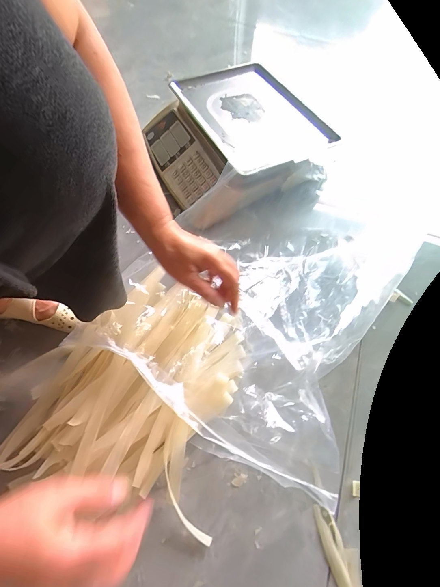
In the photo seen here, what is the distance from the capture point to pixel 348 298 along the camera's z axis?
1.184ft

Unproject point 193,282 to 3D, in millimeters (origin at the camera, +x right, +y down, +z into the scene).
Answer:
(-31, -13, 311)

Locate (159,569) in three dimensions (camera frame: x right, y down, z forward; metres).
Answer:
(-0.073, 0.334, 0.313)

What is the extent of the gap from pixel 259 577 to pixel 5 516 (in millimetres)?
296

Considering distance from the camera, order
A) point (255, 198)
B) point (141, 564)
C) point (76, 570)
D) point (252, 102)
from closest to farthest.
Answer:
point (76, 570), point (141, 564), point (255, 198), point (252, 102)

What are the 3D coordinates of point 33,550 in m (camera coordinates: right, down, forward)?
(-0.146, 0.201, 0.202)

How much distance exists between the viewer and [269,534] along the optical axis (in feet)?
1.086

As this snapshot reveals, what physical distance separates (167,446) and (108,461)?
73 mm

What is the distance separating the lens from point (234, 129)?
57.3cm

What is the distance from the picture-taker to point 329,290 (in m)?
0.395

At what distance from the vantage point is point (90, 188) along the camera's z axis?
16.0cm

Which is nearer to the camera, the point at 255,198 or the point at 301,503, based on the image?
the point at 301,503

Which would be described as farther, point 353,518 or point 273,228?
point 273,228

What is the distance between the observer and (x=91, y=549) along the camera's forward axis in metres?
0.219

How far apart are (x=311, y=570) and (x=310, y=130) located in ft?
2.345

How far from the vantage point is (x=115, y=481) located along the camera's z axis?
260mm

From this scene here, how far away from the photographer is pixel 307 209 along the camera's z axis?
1.795 feet

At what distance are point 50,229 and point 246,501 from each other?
0.394 metres

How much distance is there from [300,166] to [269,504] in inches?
20.87

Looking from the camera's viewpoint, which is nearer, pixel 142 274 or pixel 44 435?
pixel 44 435

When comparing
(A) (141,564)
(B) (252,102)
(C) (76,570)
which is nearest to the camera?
(C) (76,570)

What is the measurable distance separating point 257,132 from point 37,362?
0.623 m

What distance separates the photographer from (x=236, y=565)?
319mm
